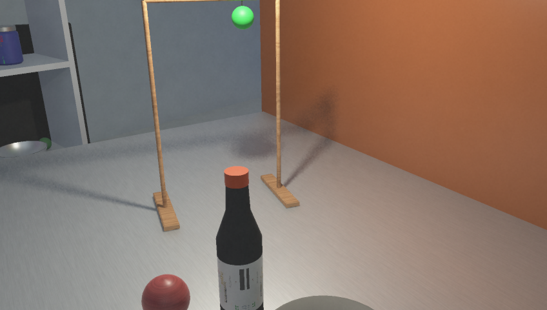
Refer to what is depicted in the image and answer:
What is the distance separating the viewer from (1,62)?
133.5cm

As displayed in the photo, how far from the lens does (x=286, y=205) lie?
0.958 metres

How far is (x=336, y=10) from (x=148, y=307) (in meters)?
0.922

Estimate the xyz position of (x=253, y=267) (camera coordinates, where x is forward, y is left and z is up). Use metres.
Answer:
(0.583, 0.026, -0.143)

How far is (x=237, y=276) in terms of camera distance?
1.905 feet

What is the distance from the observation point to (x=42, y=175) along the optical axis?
3.732 ft

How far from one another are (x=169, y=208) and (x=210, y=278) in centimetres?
24.7

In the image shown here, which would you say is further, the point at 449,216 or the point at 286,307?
the point at 449,216

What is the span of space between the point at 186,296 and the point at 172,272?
134 mm

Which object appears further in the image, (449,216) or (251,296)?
(449,216)

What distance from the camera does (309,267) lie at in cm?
76.4

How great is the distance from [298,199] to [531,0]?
1.894ft

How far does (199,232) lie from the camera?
0.873 metres

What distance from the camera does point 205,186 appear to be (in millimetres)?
1065

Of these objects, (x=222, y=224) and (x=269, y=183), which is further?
(x=269, y=183)

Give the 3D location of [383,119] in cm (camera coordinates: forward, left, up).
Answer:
(116.9, -28.1, 9.1)

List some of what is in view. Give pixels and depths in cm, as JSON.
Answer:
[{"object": "bottle", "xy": [239, 247], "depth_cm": 56.7}, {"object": "ball", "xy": [242, 17], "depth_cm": 85.3}]

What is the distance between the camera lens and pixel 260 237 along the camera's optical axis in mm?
587
